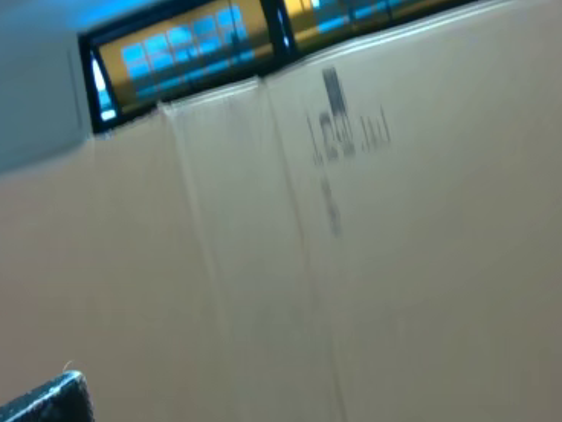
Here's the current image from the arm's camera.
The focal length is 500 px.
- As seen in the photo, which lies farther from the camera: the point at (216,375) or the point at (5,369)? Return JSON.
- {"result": "point at (5,369)"}
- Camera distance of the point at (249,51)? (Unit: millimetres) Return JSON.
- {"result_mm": 2730}
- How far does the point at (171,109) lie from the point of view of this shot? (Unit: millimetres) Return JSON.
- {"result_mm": 768}
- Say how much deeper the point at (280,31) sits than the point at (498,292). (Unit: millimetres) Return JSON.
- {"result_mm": 2074}
